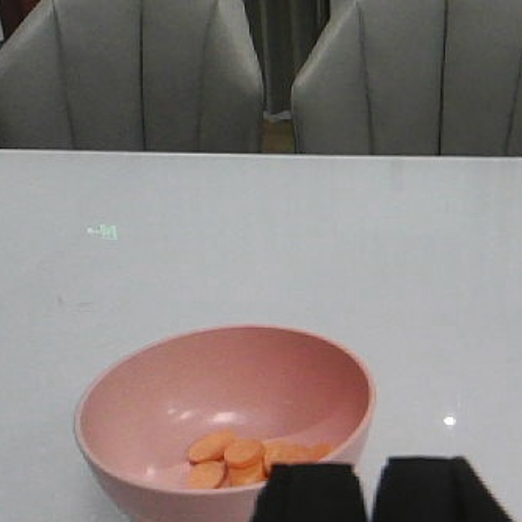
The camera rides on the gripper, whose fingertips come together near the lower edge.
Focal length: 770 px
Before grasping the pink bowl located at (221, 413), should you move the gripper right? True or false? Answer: False.
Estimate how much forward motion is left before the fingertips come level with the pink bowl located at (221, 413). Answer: 27.4 cm.
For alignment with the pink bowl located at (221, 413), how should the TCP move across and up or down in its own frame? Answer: 7.6 cm left, then 13.0 cm down.
